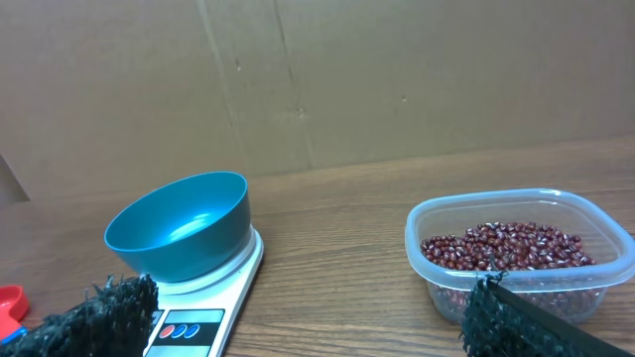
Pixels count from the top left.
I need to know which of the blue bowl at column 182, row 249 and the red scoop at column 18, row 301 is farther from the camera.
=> red scoop
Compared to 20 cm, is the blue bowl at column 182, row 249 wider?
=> No
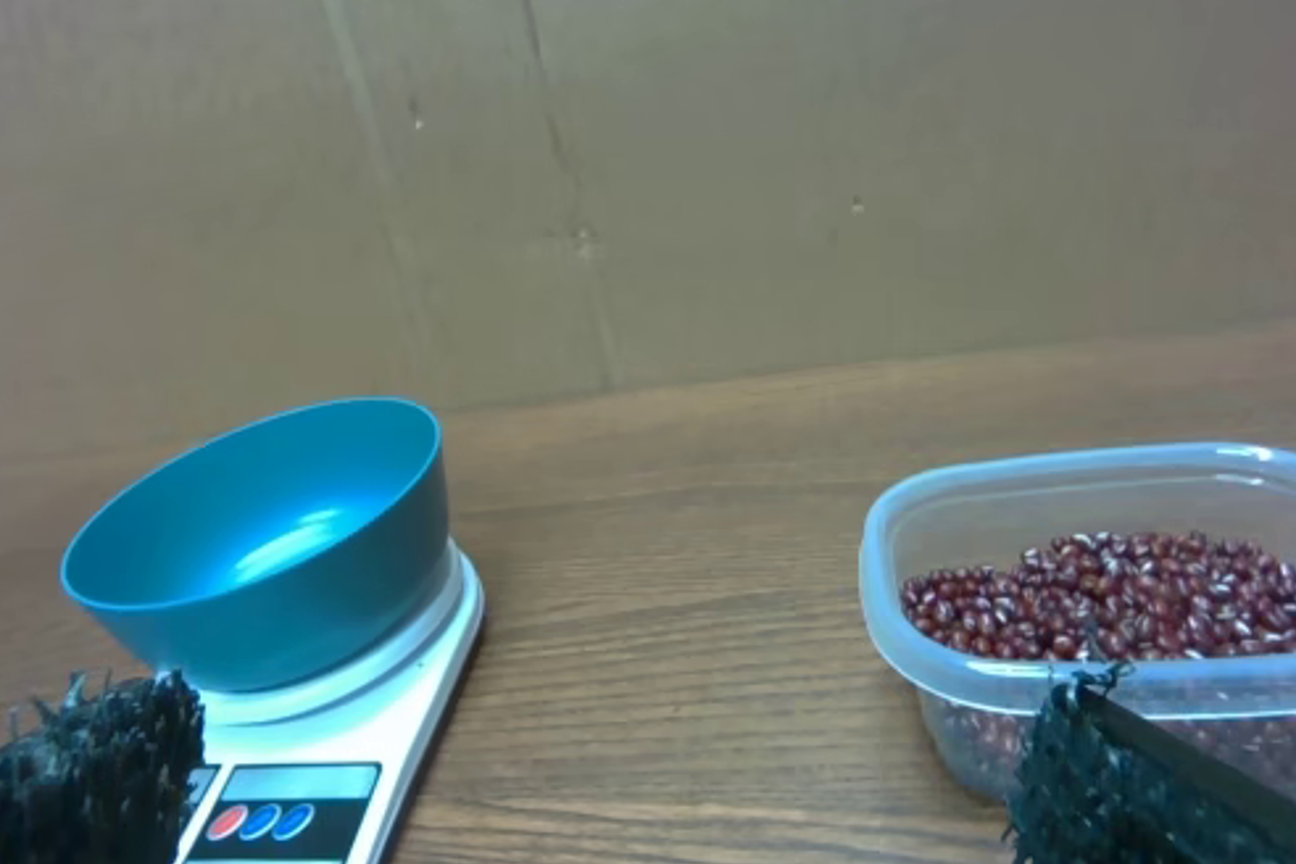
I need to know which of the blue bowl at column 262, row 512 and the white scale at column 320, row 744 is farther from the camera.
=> blue bowl
